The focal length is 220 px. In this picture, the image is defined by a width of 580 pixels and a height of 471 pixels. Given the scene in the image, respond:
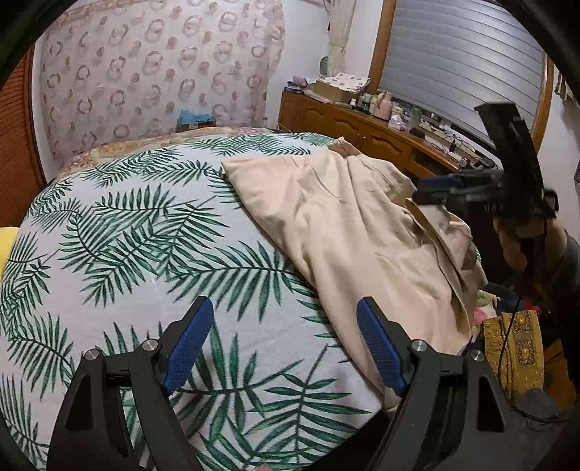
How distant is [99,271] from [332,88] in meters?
1.91

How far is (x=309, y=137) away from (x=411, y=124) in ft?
4.36

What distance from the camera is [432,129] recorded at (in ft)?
3.86

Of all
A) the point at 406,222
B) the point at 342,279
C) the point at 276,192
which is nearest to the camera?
the point at 342,279

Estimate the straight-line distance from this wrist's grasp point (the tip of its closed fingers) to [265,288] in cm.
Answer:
5.0

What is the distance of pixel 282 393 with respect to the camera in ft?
0.40

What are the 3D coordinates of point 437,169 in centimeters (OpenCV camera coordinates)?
(87.5, -43.0, 101.2)

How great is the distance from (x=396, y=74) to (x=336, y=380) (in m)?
2.08

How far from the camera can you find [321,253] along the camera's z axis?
0.19 m

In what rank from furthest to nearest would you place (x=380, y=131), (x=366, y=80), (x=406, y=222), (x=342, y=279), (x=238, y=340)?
(x=366, y=80) > (x=380, y=131) > (x=406, y=222) > (x=342, y=279) > (x=238, y=340)

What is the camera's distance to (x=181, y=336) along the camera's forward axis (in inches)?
3.05

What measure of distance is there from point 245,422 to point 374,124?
154.9 centimetres

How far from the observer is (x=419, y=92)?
1.19 meters

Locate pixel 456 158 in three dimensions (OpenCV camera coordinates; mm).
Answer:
(1094, -547, 1034)

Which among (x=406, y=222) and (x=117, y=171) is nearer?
(x=406, y=222)

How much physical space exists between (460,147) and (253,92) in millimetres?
1779

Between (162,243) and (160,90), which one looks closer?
(162,243)

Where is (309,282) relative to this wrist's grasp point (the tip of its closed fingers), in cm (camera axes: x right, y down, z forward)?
(2.2, -0.2, 5.9)

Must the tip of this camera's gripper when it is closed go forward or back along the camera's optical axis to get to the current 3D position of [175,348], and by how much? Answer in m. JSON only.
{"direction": "back", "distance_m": 0.060}

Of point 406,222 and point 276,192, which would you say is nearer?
point 406,222

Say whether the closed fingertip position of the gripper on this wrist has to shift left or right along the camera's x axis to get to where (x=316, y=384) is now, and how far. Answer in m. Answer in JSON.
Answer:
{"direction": "right", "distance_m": 0.022}

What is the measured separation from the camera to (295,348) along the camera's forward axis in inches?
5.80

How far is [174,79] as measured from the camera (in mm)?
1307

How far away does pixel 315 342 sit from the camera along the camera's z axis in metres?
0.15

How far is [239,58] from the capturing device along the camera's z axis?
143.0 cm

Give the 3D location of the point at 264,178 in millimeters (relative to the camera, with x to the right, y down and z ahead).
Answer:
(-24, -80, 263)

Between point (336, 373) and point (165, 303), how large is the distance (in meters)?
0.14
